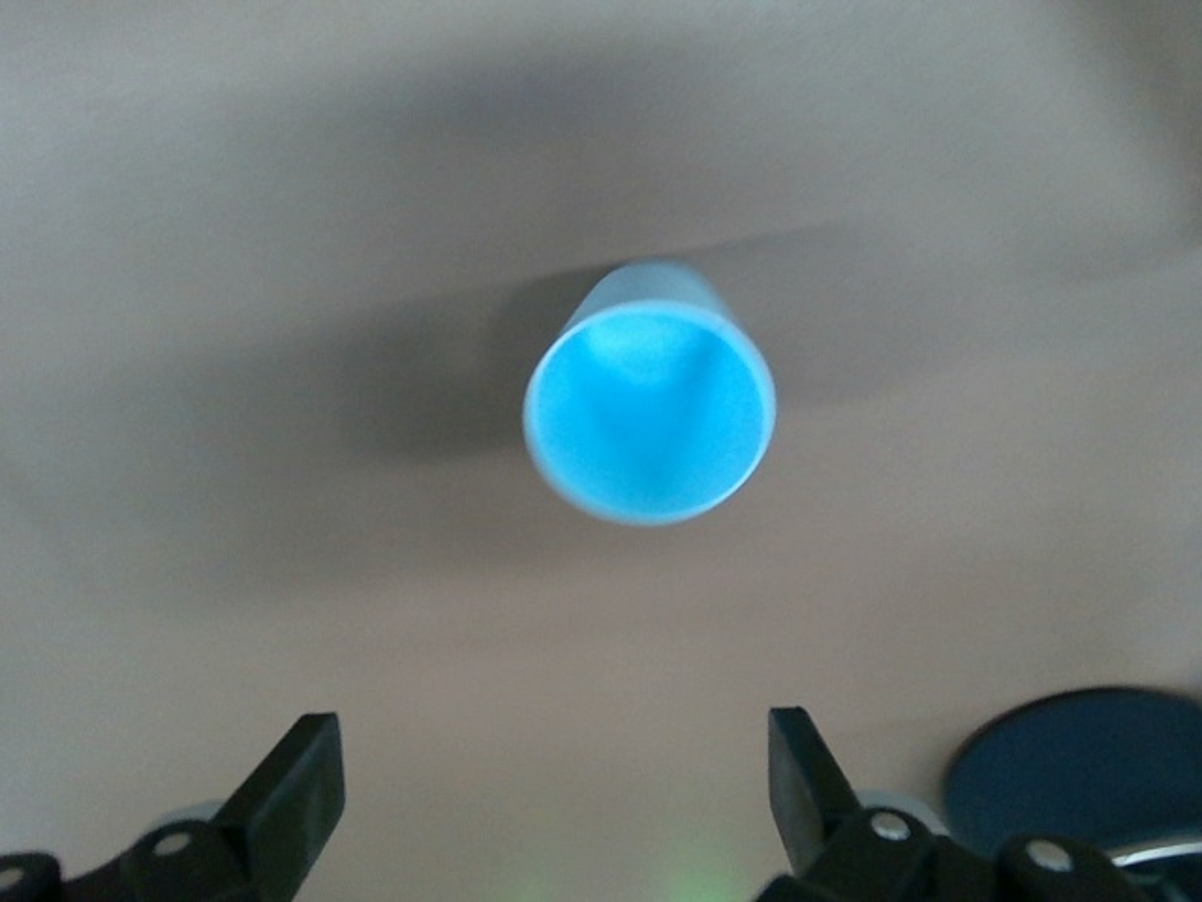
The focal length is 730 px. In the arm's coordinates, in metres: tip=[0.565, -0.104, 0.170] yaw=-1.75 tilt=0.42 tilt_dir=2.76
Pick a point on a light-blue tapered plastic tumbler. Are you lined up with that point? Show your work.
Light-blue tapered plastic tumbler: at (648, 418)
Going straight down, the gripper lands at: (594, 487)
Offset right in the picture ≈ 0.017 m
Offset up in the picture ≈ -0.004 m
Picture right, in the arm's axes = (cos(yaw), sin(yaw)) = (cos(-1.75), sin(-1.75)) = (-0.178, -0.984)
Picture up, in the arm's axes = (-sin(yaw), cos(yaw)) = (0.984, -0.178)
Move = offset right * picture right + offset up * picture up = 0.017 * (-0.178, -0.984) + (-0.004) * (0.984, -0.178) = (-0.007, -0.016) m
Goal = tip + move = (0.565, -0.104) + (-0.007, -0.016) = (0.558, -0.120) m
Distance to move = sqrt((-0.007)^2 + (-0.016)^2) = 0.017 m
Lined up (within 0.02 m)? 0.017 < 0.02, so yes
